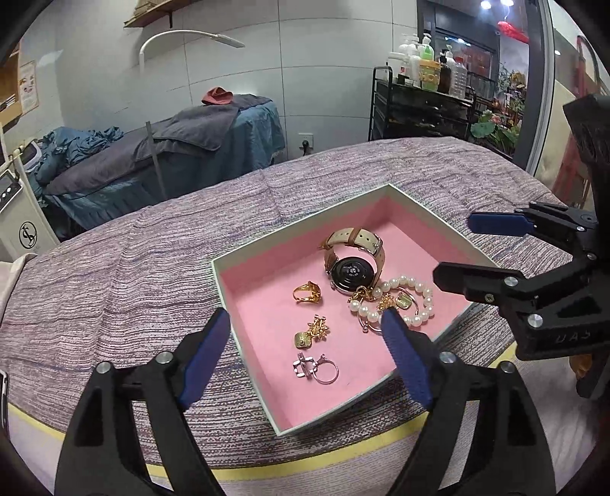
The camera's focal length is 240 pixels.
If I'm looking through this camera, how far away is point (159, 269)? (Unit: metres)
0.242 metres
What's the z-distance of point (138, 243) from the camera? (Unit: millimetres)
279 millimetres
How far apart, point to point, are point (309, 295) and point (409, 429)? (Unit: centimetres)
14.3 centimetres
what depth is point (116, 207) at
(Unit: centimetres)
80.2 centimetres
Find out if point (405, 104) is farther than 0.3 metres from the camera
yes
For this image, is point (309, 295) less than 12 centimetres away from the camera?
no
